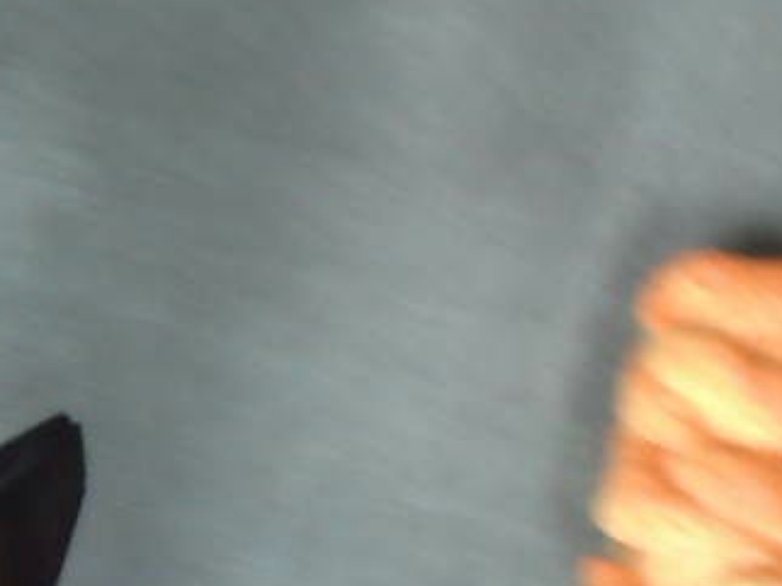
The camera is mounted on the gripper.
- Gripper-frame vertical error to the bread at 734,477? (in cm) No need to be exact.
= 8 down
- Compute the lateral displacement of the bread at 734,477 from the center of the fingertips. (in cm) No need to be exact.
= 6 to the right
- What distance along the pointing axis separates the jaws from the bread at 734,477? (in cm) No need to be exact. Just the number.
= 10
